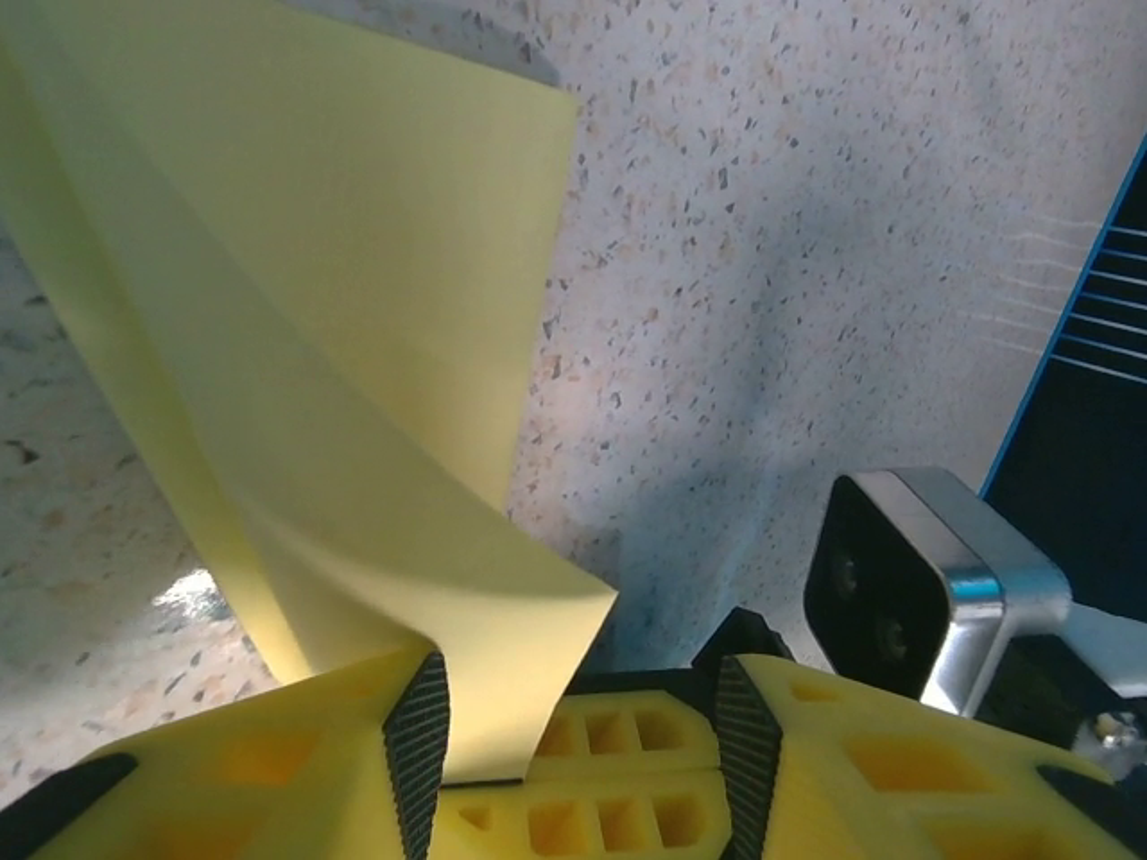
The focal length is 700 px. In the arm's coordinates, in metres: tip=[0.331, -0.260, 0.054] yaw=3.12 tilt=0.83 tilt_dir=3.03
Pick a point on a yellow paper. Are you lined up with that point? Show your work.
Yellow paper: pixel (280, 215)
Where the gripper would land if it went straight down: (479, 606)
Error right in the image ~ -0.008 m
Error up in the image ~ 0.056 m
Image right, in the arm's axes = (cos(yaw), sin(yaw)) = (cos(3.12), sin(3.12)) = (-1.000, 0.022)
Image up, in the arm's axes = (-sin(yaw), cos(yaw)) = (-0.022, -1.000)
Move = error right * image right + error up * image up = -0.008 * (-1.000, 0.022) + 0.056 * (-0.022, -1.000) = (0.007, -0.056) m
Target = tip + move = (0.331, -0.260) + (0.007, -0.056) = (0.338, -0.316) m
Distance to move = sqrt(0.007**2 + (-0.056)**2) = 0.056 m
Lined up (within 0.02 m)? 0.056 >= 0.02, so no
